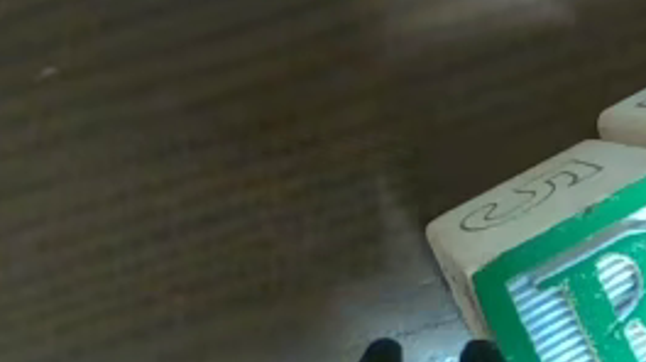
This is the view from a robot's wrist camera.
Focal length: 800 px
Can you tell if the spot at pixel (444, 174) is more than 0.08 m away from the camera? yes
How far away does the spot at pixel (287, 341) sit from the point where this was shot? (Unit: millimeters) 120 mm
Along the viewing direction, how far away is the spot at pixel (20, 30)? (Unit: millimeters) 114 mm
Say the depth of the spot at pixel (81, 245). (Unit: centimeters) 12 cm
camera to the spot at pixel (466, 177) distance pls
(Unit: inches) 5 in
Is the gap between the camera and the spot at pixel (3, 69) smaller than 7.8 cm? no
